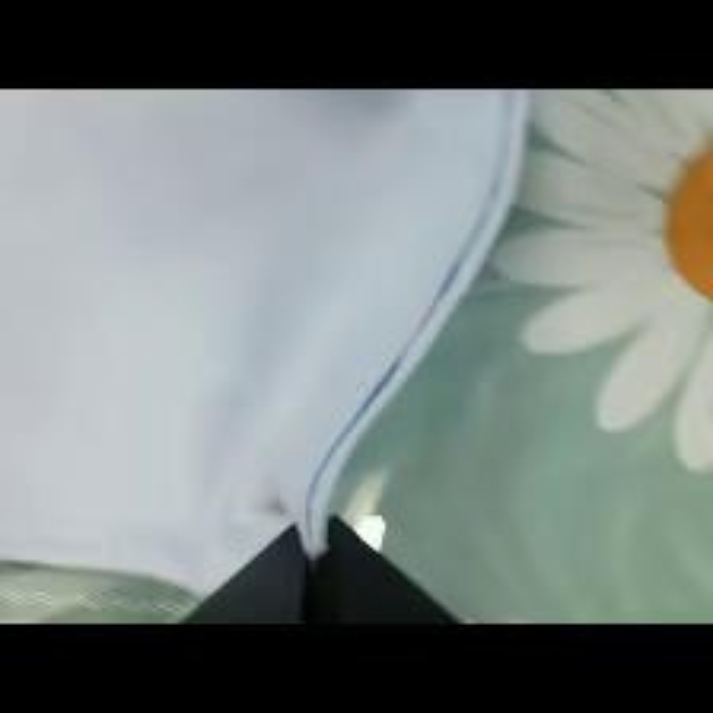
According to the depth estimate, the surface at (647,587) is 21.8cm from the camera.
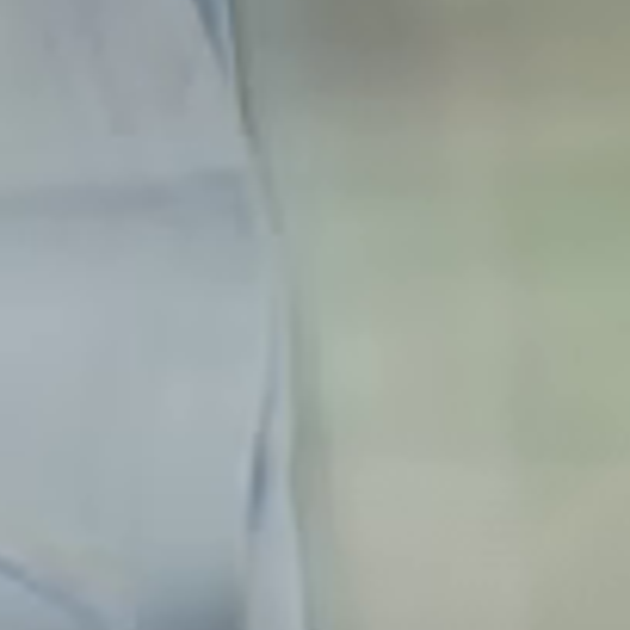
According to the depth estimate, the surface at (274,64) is 17.8cm from the camera.
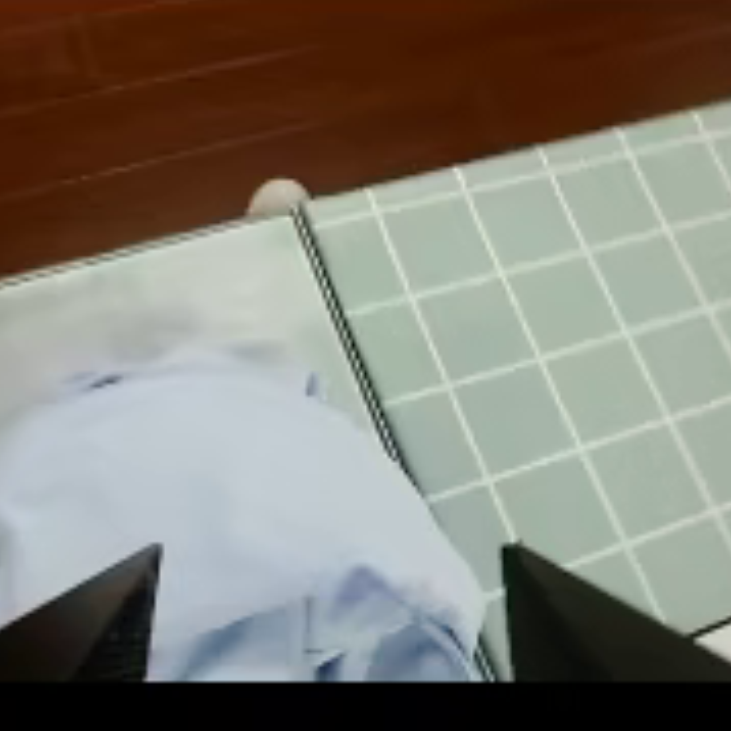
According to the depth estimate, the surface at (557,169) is 51.8cm from the camera.
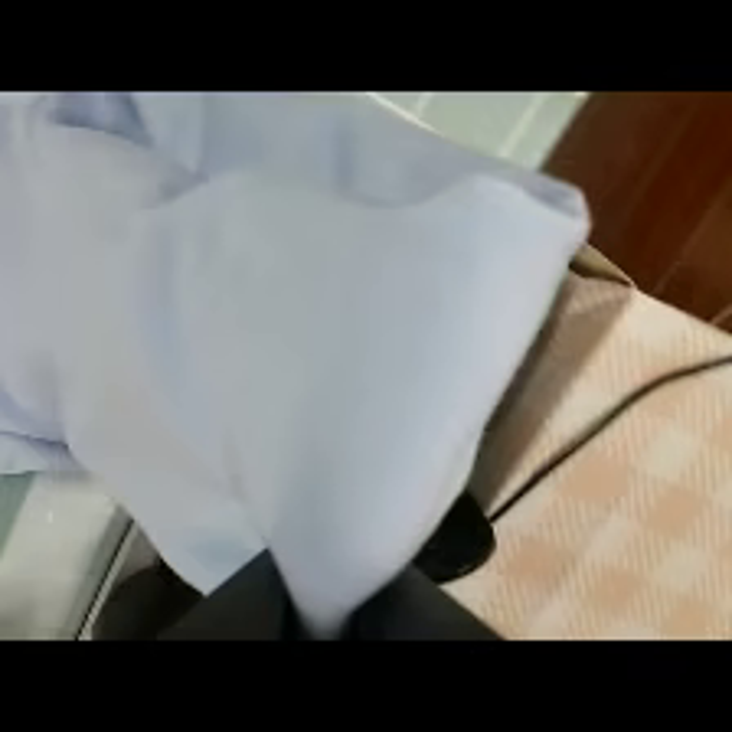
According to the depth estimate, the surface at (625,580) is 50.9cm from the camera.
